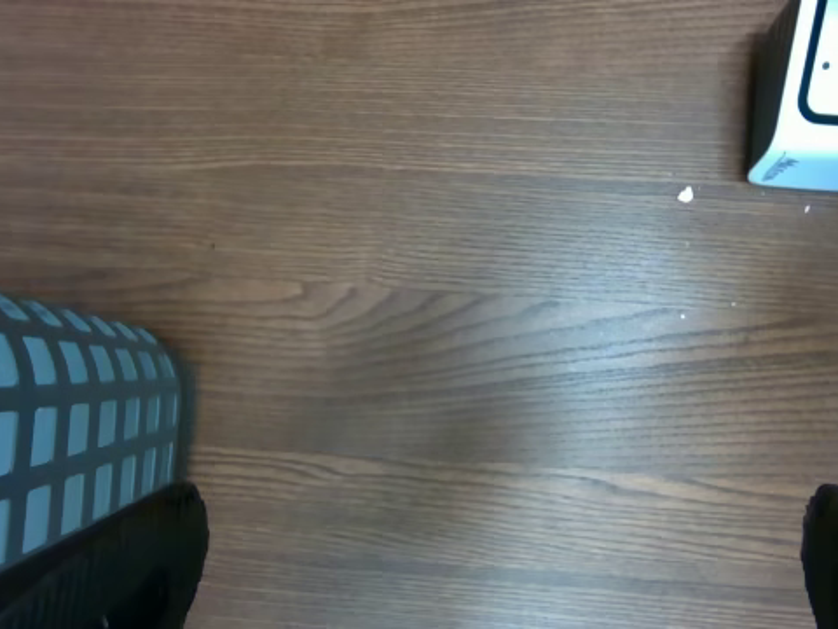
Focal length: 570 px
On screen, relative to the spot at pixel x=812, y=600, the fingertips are higher.
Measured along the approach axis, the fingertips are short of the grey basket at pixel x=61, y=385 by 145 millimeters.
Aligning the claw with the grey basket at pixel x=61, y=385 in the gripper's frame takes 199 millimeters to the left and 69 millimeters down.
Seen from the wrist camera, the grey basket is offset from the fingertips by 199 millimeters to the left.
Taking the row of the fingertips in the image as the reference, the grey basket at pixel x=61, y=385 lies above it.
